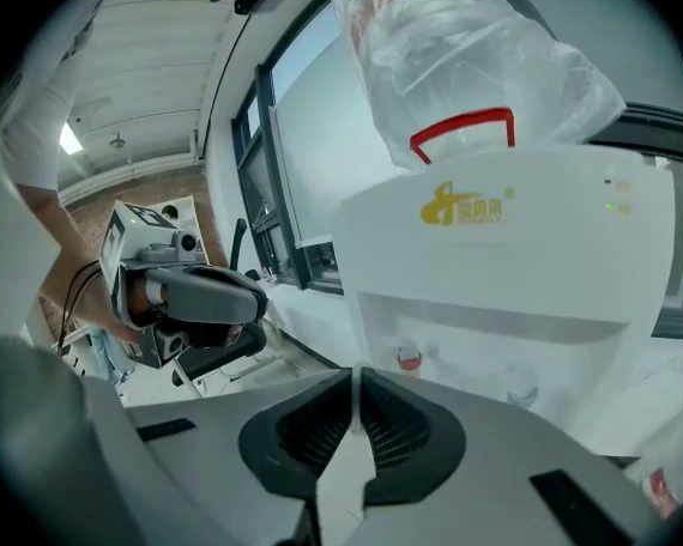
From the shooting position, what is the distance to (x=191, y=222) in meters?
2.295

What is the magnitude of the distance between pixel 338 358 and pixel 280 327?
2.476ft

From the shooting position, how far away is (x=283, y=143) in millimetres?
1283

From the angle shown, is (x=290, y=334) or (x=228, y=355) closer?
(x=228, y=355)

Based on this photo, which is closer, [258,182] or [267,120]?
[267,120]

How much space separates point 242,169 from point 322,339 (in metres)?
2.203

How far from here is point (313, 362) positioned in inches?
45.57

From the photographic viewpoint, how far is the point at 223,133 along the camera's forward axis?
1.798m

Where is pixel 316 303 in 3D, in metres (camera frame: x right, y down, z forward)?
(-0.166, 0.205, 1.206)

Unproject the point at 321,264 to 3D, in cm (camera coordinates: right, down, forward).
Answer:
(-16.9, -7.7, 154.7)

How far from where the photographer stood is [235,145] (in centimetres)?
188.1

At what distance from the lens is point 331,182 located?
1067 mm

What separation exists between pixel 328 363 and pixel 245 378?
2.105ft

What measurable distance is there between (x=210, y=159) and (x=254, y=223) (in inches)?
47.40

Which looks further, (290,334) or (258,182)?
(258,182)

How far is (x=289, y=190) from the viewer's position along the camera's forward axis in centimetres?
142.2

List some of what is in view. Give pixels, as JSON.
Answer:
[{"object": "white water dispenser", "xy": [508, 273]}]

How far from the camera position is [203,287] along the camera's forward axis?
5.18 inches
